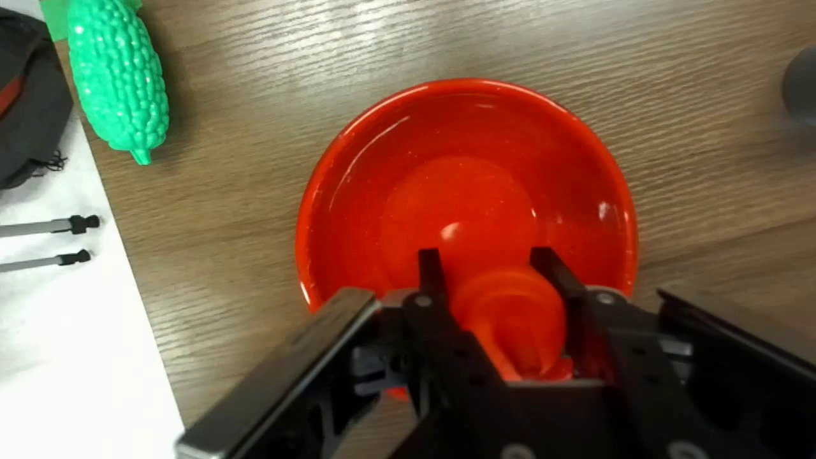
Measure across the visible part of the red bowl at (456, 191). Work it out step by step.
True size ≈ 15.0 cm
Opposite edges: (302, 200), (625, 182)
Apparent size = √((625 − 302)² + (200 − 182)²) = 324 px
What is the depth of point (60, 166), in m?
1.009
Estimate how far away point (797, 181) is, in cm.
25.7
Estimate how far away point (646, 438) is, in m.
0.074
